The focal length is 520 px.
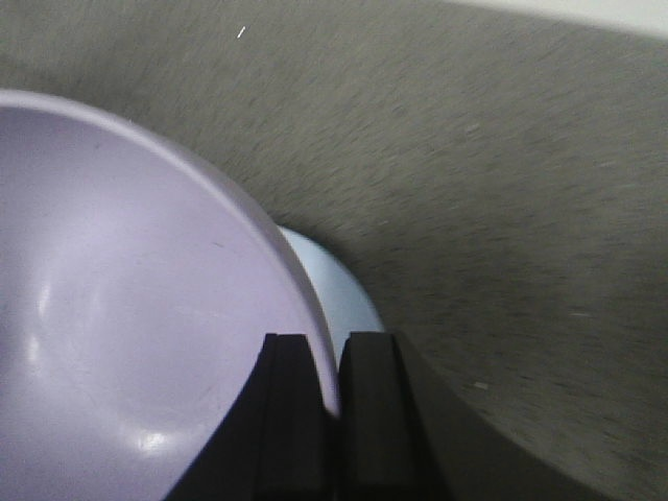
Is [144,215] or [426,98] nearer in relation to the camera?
[144,215]

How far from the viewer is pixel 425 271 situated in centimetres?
32.3

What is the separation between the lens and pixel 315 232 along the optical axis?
0.351 metres

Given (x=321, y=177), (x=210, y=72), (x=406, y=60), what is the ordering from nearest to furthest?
(x=321, y=177), (x=406, y=60), (x=210, y=72)

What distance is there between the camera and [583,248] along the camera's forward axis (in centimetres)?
31.5

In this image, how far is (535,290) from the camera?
1.006ft

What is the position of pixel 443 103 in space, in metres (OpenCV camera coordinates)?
(0.083, -0.099, 0.393)

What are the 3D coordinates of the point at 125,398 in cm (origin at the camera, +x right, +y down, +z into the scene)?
(-6.6, 5.2, 16.5)

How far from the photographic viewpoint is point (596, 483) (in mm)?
251

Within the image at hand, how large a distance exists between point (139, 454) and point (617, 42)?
423mm

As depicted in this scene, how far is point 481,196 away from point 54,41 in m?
0.446

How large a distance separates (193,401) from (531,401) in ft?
0.624

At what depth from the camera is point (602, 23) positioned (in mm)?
412

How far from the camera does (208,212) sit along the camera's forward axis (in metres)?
0.139

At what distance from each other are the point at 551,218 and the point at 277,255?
0.272m

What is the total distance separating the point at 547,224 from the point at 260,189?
196 millimetres

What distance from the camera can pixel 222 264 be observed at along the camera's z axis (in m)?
0.149

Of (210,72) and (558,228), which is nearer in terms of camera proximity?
(558,228)

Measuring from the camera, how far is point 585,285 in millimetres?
304

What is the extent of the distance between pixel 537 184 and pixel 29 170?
30.0cm

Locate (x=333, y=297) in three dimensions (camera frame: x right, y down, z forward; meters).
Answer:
(0.000, 0.037, 0.298)

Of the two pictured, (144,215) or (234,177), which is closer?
(144,215)

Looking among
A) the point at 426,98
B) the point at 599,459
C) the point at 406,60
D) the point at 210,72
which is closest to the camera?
the point at 599,459
